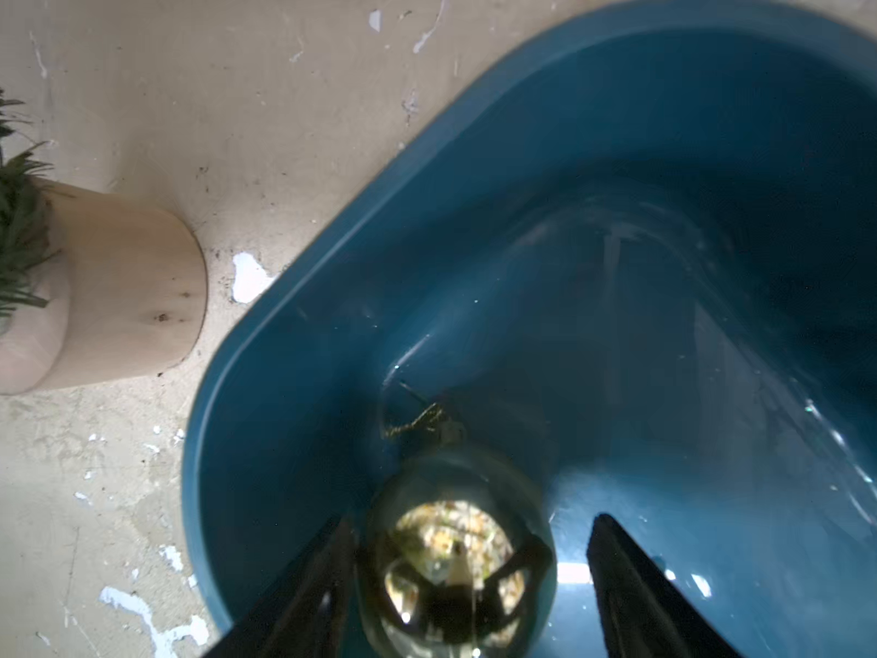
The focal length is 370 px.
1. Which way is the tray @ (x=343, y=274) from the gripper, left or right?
left
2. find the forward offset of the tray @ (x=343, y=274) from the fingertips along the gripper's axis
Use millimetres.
~19mm
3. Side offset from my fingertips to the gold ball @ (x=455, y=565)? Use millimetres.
left 4mm
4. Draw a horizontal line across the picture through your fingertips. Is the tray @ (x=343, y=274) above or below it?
above
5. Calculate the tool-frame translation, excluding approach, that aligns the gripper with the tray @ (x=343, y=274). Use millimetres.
left 30mm, up 60mm
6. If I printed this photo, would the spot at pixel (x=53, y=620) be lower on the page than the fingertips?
yes
